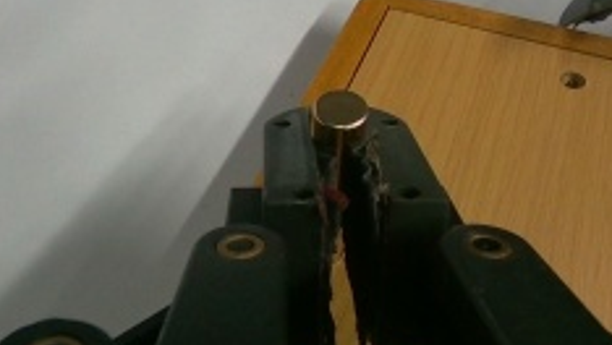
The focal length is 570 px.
<question>How far would I have to move to get from the surface at x=364, y=14 to the surface at x=205, y=100 in a straight line? A rough figure will do.</question>
<answer>50 millimeters</answer>
<question>For this image, determine the depth of the surface at x=532, y=111. A rough figure will do.</question>
<answer>139 millimeters</answer>
<question>Depth comparison between the surface at x=409, y=168 and the surface at x=92, y=304: which is farther?</question>
<answer>the surface at x=92, y=304</answer>
<question>How far would I have to move to get from the surface at x=92, y=304 to the surface at x=409, y=168 in a straight line? A rough figure will do.</question>
<answer>78 millimeters</answer>
<question>How far apart are the surface at x=71, y=35 and the surface at x=532, y=111 in real space, point to point? A rough figure will do.</question>
<answer>114 millimeters</answer>
<question>From where the camera is, is the surface at x=1, y=262 the more distant one compared to the surface at x=71, y=35? Return a boolean.</question>
<answer>false</answer>
<question>Give me the range from the camera to the surface at x=364, y=14. A rough figure will do.</question>
<answer>155 millimeters</answer>
